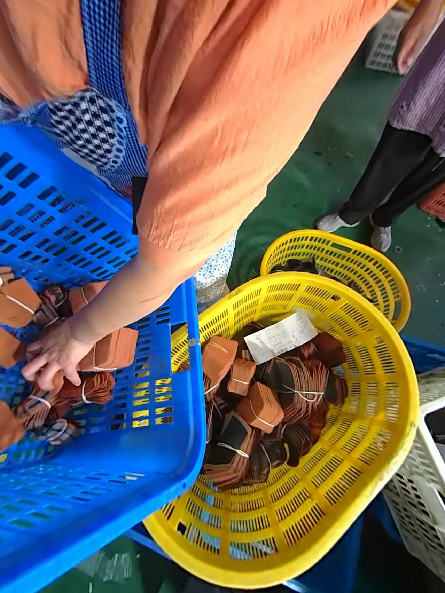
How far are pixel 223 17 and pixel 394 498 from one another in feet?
3.245

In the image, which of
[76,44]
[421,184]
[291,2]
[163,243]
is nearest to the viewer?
[291,2]

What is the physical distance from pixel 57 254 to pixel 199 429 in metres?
0.437

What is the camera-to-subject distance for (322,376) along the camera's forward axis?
59.4 cm

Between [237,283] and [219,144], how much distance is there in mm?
1184

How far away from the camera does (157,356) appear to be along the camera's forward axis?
0.486 m

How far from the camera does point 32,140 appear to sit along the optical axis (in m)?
0.281

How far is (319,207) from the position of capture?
4.533 feet

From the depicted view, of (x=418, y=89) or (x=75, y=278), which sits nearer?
(x=75, y=278)

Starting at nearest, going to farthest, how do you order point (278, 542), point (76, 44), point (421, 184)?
point (76, 44)
point (278, 542)
point (421, 184)

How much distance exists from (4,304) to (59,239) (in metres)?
0.175

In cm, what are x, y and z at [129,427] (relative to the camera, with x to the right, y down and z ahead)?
(-18.3, 25.7, 44.3)

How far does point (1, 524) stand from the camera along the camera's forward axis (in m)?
0.217

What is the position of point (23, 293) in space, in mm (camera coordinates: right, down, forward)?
(-418, -5, 474)

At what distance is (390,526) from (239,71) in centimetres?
102.8

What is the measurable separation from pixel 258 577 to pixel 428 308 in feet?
4.838

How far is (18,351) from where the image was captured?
44.4 centimetres

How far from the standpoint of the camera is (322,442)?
1.942 feet

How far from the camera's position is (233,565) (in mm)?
383

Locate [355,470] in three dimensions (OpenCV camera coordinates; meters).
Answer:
(0.275, 0.359, 0.464)

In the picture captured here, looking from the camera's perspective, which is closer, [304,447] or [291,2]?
[291,2]

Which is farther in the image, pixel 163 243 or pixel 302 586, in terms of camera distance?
pixel 302 586

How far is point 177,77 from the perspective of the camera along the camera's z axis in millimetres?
113
